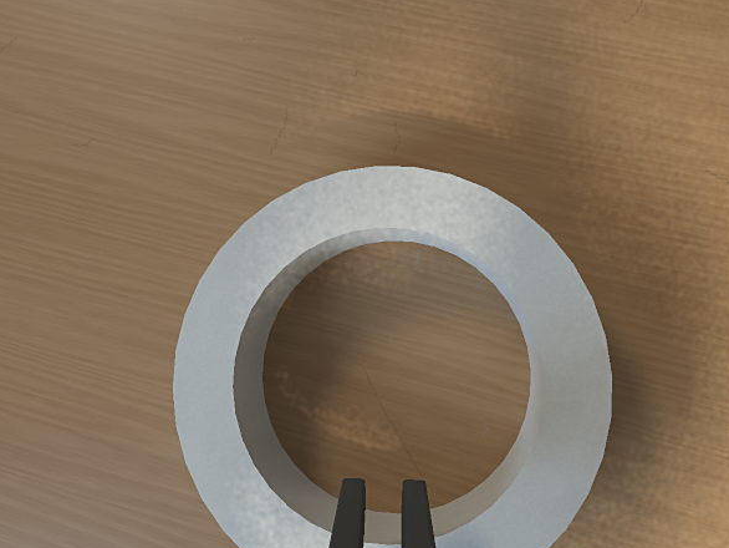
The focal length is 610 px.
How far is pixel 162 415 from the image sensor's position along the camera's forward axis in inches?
7.05

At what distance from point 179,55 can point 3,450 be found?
0.130 metres

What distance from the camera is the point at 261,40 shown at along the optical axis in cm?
18.4

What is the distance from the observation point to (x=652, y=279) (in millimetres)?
163

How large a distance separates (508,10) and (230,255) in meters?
0.106

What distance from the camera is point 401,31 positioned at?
0.179 metres

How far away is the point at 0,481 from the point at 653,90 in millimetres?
221

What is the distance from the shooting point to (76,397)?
183 mm

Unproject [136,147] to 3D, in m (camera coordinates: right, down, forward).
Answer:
(-0.070, -0.039, 0.187)

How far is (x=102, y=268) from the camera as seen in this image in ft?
0.609

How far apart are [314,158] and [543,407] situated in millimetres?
95

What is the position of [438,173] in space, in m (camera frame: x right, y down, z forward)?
(0.018, -0.025, 0.149)

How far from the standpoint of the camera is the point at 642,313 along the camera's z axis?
0.533 feet

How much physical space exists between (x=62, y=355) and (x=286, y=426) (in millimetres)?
72

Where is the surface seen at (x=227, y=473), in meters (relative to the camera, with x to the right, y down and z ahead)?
(-0.034, 0.049, 0.150)

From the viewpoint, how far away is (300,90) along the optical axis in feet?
0.595

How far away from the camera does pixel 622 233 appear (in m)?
0.165
